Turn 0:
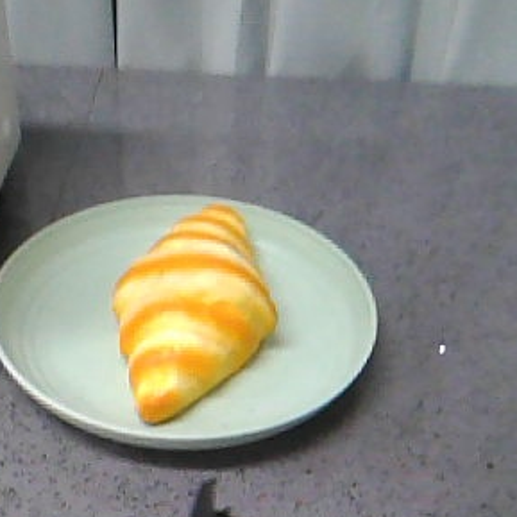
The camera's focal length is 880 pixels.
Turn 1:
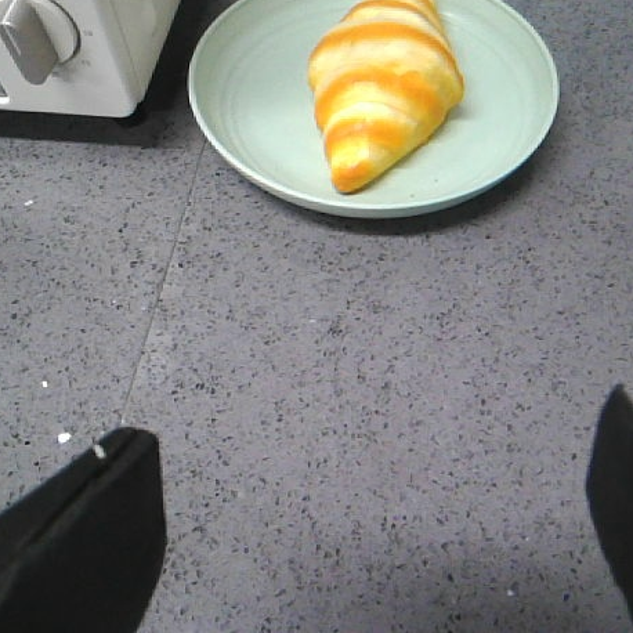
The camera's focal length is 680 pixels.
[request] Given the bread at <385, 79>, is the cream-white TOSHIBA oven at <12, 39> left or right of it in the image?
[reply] Left.
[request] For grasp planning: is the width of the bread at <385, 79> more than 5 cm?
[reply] Yes.
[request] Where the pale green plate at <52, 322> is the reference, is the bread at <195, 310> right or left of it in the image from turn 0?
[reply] Right.
